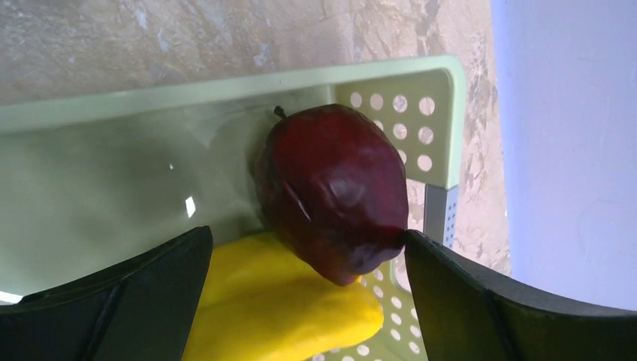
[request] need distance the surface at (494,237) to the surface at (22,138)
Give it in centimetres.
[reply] about 47.2 cm
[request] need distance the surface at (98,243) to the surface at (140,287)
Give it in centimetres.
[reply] about 7.4 cm
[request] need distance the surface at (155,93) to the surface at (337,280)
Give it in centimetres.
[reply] about 11.0 cm
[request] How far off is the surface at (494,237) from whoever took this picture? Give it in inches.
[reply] about 17.0 in
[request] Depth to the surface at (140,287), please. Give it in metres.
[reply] about 0.091 m
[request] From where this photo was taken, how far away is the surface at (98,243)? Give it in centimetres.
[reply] about 14.5 cm
